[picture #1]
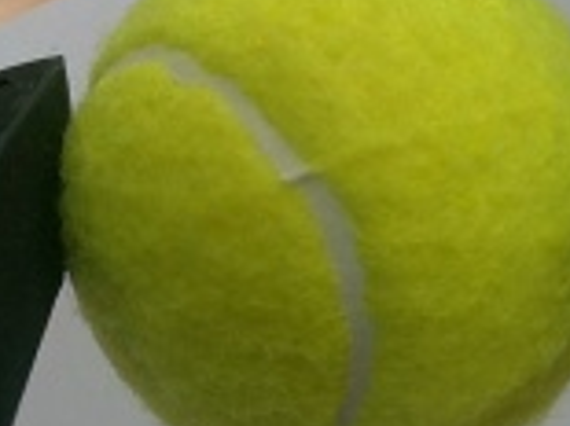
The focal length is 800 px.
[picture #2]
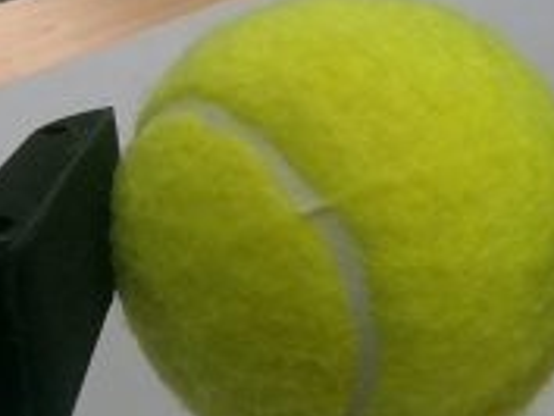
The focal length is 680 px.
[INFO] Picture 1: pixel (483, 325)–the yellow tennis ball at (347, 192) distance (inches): 0.8
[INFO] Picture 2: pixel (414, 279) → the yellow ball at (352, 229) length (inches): 0.4
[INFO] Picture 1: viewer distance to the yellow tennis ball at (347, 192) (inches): 3.1
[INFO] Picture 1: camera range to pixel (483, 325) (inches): 3.3
